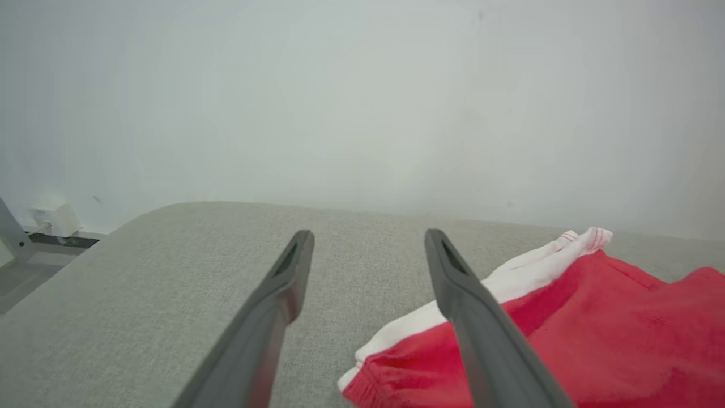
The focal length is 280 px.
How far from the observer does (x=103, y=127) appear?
23.65 inches

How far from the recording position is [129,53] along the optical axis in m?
0.517

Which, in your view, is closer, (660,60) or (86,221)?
(660,60)

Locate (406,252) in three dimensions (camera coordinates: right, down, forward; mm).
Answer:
(43, 37, 290)

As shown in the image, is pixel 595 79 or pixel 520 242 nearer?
pixel 520 242

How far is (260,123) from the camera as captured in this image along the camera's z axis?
0.571 metres

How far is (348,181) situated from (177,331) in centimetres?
46.6

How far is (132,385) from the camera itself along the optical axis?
0.553ft

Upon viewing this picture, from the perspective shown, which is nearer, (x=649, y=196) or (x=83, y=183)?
(x=649, y=196)

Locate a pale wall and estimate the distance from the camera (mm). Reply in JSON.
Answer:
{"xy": [363, 102], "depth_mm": 534}

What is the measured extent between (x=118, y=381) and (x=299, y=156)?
0.493 m

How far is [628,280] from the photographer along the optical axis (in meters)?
0.259

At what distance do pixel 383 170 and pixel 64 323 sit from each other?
52.0 centimetres

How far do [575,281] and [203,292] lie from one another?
328 millimetres

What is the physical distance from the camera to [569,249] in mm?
270

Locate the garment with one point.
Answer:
(595, 334)

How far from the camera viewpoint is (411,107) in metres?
0.532

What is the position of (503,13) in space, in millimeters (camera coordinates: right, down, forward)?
(227, -335, 445)

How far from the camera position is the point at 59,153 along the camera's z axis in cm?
64.3
